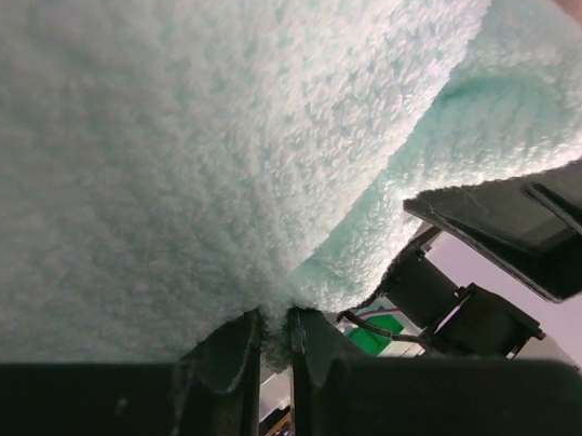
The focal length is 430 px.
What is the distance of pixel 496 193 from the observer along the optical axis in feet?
0.394

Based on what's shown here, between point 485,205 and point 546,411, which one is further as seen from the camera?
point 485,205

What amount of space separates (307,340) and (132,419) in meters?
0.062

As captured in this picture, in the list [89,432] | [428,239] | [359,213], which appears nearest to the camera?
[89,432]

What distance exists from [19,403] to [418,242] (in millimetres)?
460

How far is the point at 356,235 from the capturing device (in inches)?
4.84

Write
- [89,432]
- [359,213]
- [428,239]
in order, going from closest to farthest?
[89,432]
[359,213]
[428,239]

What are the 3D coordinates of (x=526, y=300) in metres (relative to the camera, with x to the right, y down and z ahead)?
(0.402, 0.141, 0.716)

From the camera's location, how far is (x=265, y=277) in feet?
0.344

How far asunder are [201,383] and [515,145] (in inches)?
3.47

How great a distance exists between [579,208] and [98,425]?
14.6 cm

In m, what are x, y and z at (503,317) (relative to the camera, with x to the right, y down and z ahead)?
(0.205, 0.096, 0.403)

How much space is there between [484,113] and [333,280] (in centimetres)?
6.1

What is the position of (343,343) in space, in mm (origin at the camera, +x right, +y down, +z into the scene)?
(11, 26, 88)

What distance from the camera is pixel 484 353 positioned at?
15.27 inches

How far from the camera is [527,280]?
0.467ft

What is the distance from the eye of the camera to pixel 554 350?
1.345 feet

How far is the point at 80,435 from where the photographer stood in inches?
1.15

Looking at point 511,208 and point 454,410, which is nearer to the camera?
point 454,410

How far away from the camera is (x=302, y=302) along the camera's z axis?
4.64 inches

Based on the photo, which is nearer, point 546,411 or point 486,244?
point 546,411

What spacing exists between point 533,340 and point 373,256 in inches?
13.91

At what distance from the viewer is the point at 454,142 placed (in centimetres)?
10.1
